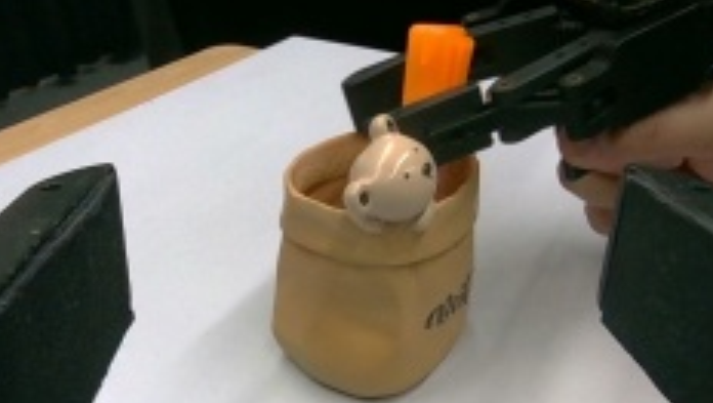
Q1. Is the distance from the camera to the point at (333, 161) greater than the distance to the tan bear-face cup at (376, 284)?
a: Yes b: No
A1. a

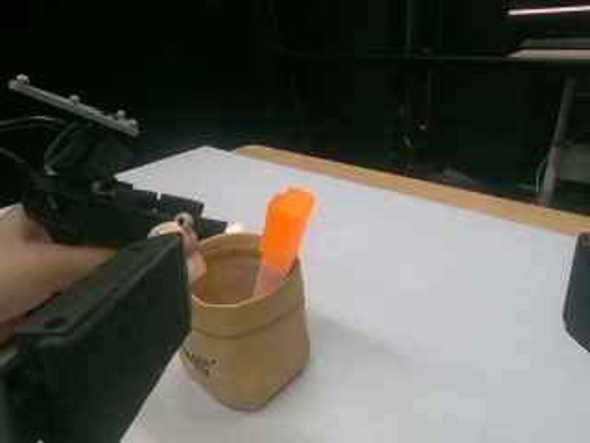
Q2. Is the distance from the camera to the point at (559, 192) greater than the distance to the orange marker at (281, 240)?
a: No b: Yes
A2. b

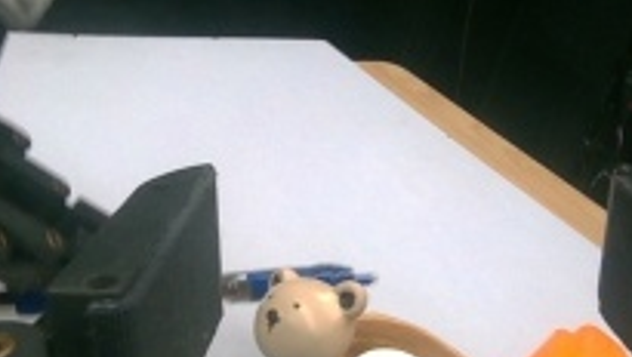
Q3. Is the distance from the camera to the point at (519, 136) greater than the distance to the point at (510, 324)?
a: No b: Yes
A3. b

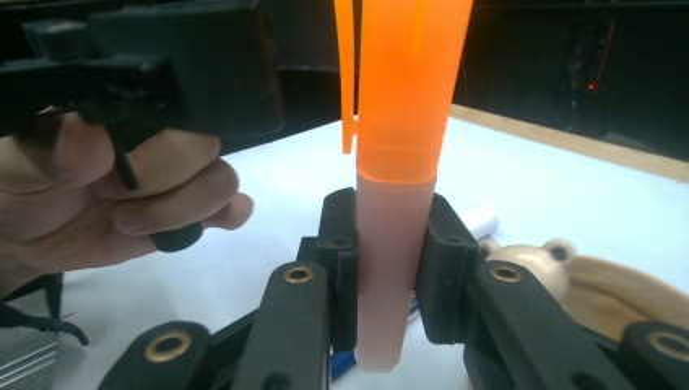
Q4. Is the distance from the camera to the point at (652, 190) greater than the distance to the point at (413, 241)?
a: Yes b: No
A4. a

